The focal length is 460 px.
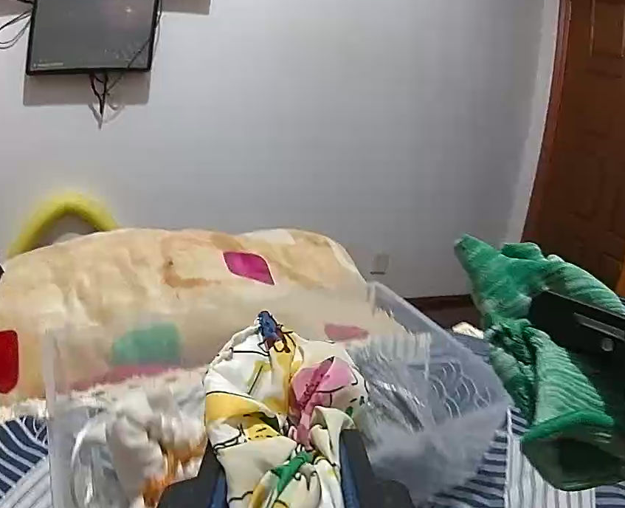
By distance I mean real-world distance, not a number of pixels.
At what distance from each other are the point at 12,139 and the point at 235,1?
2.820ft

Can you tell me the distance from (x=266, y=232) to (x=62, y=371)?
28.95 inches

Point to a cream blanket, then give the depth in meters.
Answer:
(170, 275), 0.711 meters

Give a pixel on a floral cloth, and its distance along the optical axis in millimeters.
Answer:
(289, 444), 101 millimeters

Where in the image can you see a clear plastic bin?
(444,385)

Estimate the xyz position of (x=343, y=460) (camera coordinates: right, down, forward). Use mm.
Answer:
(8, 49, 100)

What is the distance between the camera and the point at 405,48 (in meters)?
1.73

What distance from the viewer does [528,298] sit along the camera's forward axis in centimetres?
16.4

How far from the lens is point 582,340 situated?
0.14m

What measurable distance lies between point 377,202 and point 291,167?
435 mm

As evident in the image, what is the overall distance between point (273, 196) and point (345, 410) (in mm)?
1609

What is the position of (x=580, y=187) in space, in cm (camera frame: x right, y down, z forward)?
(132.1, -38.1, 196.4)

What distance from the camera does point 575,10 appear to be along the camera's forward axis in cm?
187.3

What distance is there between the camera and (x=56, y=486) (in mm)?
146

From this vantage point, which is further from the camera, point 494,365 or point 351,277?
point 351,277

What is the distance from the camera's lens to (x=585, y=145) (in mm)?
1923

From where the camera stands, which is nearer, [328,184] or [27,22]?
[27,22]

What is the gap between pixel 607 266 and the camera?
1819 millimetres

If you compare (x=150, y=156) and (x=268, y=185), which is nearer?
(x=150, y=156)

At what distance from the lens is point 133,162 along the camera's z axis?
1.42m
